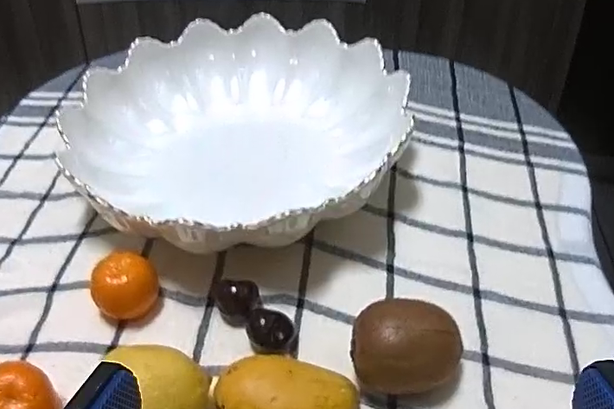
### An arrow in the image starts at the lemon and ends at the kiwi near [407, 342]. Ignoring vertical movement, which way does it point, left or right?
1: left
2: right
2

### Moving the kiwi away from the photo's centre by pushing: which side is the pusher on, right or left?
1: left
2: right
1

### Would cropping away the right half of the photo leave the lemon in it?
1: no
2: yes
2

